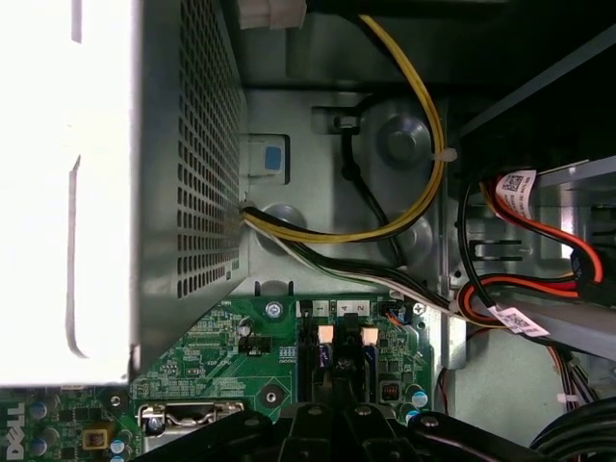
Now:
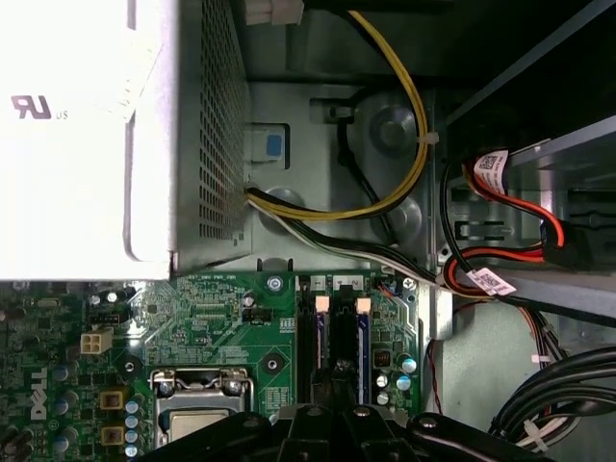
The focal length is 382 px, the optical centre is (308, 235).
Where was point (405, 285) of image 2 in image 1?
[415, 311]
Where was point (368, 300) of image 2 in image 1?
[374, 330]
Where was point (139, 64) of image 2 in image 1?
[86, 92]
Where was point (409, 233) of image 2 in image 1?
[419, 253]
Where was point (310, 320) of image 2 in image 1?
[312, 351]
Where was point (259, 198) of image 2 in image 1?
[256, 218]
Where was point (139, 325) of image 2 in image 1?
hidden
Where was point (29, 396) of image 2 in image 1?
[4, 434]
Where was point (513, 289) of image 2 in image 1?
[545, 332]
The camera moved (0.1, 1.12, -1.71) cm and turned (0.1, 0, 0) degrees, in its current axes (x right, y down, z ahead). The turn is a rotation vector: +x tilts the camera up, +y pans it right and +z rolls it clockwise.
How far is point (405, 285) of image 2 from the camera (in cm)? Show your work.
Same point in image 1: (415, 311)
Lens distortion: small
Without the rotation = (415, 311) rotated by (-0.1, 0, 0) degrees = (415, 312)
Disparity in y = 312 - 285 = 27 px
Pixels from centre = 312 - 235 = 77 px
Depth = (focal length · move down - pixels from centre · move ahead) / disparity = (382 · 1.12 - 77 · (-1.71)) / 27 = (427.84 - (-131.67)) / 27 = 559.51 / 27 = 20.7 cm
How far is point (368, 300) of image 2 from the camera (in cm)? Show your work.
Same point in image 1: (374, 330)
Lens distortion: small
Without the rotation = (374, 330) rotated by (-0.1, 0, 0) degrees = (374, 331)
Disparity in y = 331 - 300 = 31 px
Pixels from centre = 331 - 235 = 96 px
Depth = (focal length · move down - pixels from centre · move ahead) / disparity = (382 · 1.12 - 96 · (-1.71)) / 31 = (427.84 - (-164.16)) / 31 = 592 / 31 = 19.1 cm
